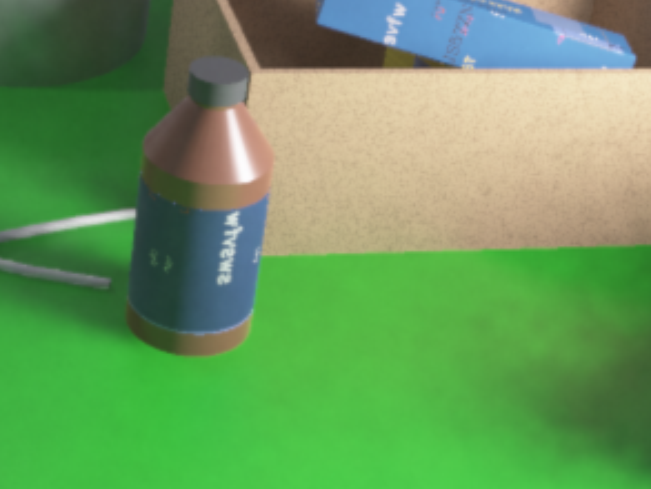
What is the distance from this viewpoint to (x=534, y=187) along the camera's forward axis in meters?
1.12

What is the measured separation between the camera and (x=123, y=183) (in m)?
1.15

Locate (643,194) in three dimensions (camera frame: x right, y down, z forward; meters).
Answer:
(0.193, -0.030, 1.149)

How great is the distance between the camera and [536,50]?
113.2 centimetres

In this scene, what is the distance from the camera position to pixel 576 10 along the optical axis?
1.30 meters

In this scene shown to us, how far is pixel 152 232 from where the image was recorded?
3.210 ft

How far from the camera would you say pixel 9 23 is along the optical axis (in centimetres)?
120.2

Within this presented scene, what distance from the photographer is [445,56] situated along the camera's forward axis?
3.717 ft

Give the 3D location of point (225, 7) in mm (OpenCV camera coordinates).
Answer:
(-58, -138, 1097)

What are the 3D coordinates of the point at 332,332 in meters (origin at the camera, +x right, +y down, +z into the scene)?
(0.004, 0.048, 1.046)

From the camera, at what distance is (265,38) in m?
1.25

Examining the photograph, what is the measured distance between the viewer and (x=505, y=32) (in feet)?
3.70
